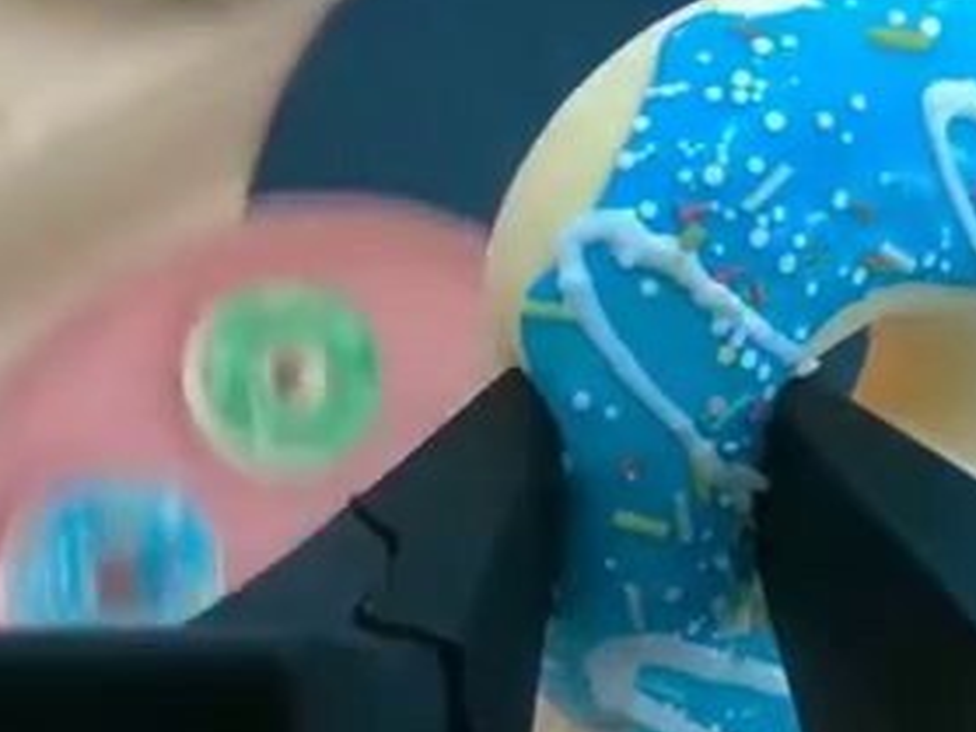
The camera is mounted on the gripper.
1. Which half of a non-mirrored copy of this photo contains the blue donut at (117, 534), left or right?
Left
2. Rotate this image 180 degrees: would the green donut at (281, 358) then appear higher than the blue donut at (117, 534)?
No
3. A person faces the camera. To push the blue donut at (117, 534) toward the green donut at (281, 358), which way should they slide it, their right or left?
Left
